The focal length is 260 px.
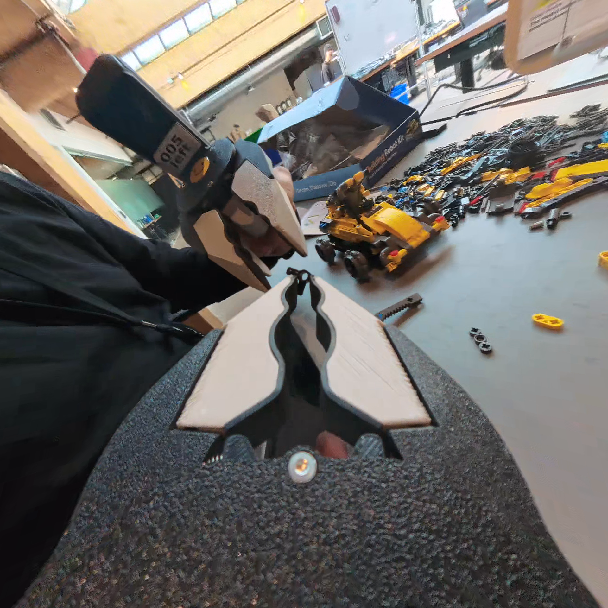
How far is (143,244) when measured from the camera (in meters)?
0.40

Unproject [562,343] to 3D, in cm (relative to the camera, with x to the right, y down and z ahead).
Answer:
(16.4, 2.5, 16.2)

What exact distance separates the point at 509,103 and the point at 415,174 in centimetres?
28.1

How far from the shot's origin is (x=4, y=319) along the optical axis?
20.9cm

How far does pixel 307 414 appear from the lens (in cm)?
21.2

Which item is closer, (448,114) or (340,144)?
(340,144)

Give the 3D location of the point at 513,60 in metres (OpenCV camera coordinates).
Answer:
(0.337, -0.392, 0.411)

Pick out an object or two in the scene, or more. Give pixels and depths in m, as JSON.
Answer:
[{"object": "yellow vehicle", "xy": [378, 227], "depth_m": 0.294}, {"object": "open box", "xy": [345, 138], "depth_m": 0.611}, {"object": "table", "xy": [493, 378], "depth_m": 0.166}]

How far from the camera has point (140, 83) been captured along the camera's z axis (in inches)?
6.57

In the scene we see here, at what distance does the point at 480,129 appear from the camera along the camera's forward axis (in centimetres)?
48.8

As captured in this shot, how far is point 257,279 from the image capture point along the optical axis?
16.6cm

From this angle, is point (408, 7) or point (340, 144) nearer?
point (340, 144)

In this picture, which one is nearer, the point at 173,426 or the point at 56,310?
the point at 173,426

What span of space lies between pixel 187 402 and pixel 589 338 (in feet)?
0.74

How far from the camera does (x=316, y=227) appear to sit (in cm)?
49.6

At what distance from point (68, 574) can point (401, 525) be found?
0.06 meters

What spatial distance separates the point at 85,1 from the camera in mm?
3496

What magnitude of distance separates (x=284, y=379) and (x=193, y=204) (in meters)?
0.20
